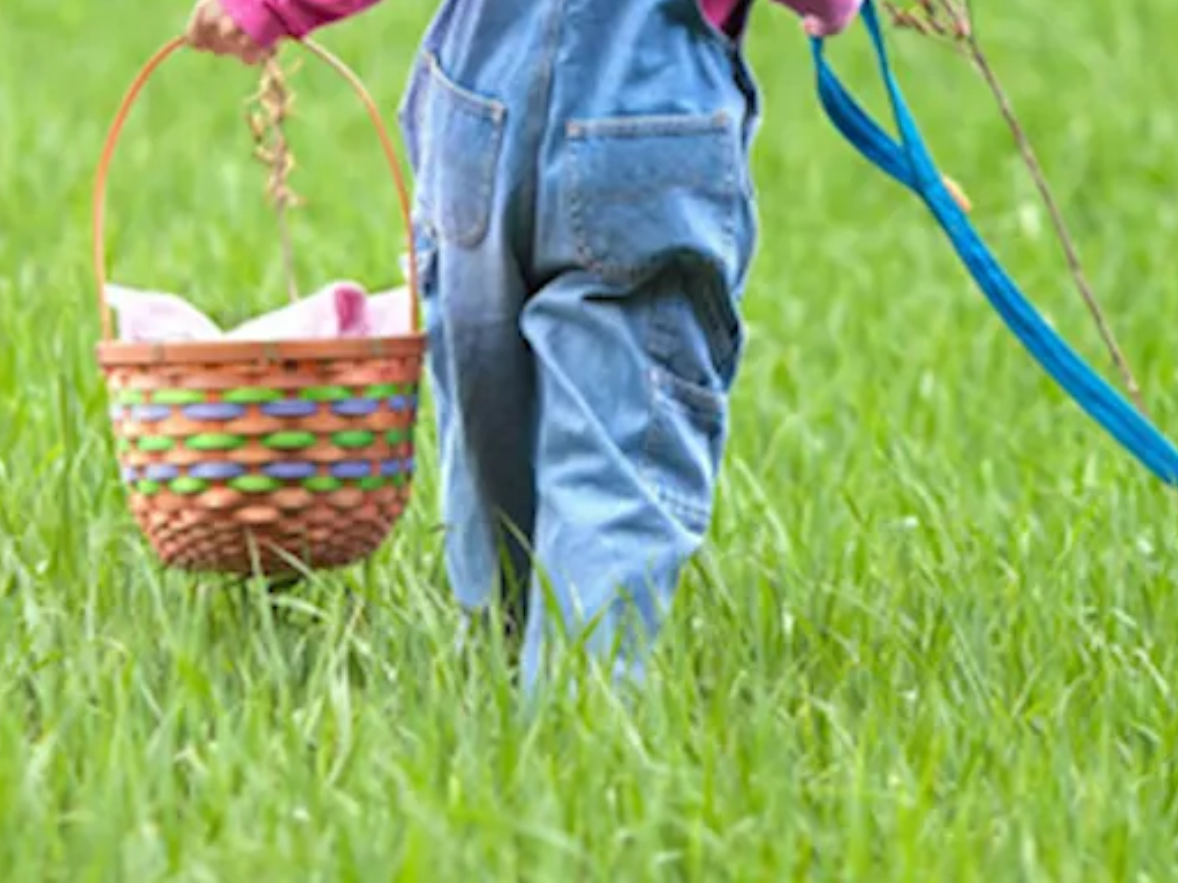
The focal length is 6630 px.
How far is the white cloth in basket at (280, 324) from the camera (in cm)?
811.7
